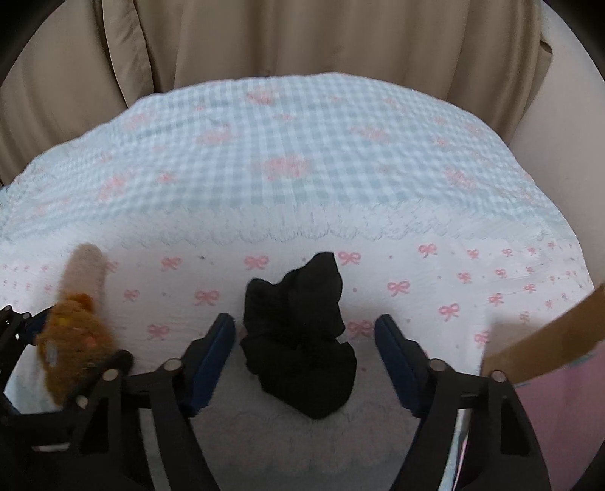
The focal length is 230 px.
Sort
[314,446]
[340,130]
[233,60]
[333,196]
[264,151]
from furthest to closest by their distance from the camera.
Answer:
[233,60], [340,130], [264,151], [333,196], [314,446]

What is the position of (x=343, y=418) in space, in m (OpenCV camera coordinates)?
(0.021, 0.081, 0.092)

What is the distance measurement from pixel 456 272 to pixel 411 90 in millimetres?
379

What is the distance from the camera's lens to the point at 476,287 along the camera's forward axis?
137 millimetres

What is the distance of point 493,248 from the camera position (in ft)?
0.53

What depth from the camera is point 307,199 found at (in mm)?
176

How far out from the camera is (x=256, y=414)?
0.09 m

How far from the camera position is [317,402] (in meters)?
0.09

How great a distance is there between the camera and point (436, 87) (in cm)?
40.4

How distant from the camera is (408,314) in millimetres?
125

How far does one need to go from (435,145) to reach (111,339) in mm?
394

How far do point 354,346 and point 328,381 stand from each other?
0.03 metres

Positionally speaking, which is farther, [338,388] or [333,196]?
[333,196]

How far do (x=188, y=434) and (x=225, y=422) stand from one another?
6.0 cm

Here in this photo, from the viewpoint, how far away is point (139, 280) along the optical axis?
5.16 inches

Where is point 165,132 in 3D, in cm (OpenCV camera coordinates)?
(-17.9, -16.1, 23.5)

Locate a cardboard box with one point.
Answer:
[536,351]

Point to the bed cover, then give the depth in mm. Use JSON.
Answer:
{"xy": [303, 158], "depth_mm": 208}

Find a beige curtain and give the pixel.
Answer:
(303, 38)

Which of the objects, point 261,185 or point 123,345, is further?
point 261,185
